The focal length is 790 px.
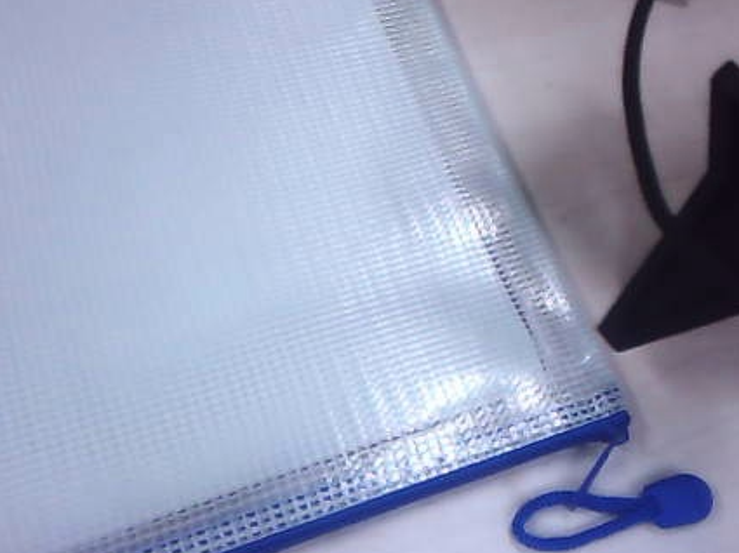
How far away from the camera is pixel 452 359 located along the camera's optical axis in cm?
25.0

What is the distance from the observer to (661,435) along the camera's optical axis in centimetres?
24.2

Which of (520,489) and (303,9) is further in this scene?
(303,9)

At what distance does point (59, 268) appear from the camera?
0.844 feet

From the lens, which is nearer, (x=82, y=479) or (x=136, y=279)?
(x=82, y=479)

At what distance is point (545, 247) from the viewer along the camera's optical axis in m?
0.273

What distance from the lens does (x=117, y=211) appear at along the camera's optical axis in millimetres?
269

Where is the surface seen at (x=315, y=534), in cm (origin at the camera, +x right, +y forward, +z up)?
(-1.5, 22.1, -7.3)

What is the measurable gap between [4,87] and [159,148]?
0.192 ft

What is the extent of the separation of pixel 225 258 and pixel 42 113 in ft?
0.277

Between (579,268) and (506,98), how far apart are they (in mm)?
77

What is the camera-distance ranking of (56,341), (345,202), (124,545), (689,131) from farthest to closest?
(689,131)
(345,202)
(56,341)
(124,545)

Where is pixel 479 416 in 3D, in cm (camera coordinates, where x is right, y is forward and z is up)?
(3.4, 24.1, -4.4)

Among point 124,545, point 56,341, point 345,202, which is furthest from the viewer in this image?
point 345,202

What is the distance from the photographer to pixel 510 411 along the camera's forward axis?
0.243m

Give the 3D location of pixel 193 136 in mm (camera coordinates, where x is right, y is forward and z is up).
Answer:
(-61, 285, 48)

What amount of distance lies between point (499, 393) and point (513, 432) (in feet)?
0.043

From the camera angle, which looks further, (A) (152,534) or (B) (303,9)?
(B) (303,9)

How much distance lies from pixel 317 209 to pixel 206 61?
0.246 feet

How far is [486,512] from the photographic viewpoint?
8.96 inches

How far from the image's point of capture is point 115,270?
0.258 metres

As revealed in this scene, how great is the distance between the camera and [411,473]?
23.1cm

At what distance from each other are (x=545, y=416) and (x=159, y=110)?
0.171 metres
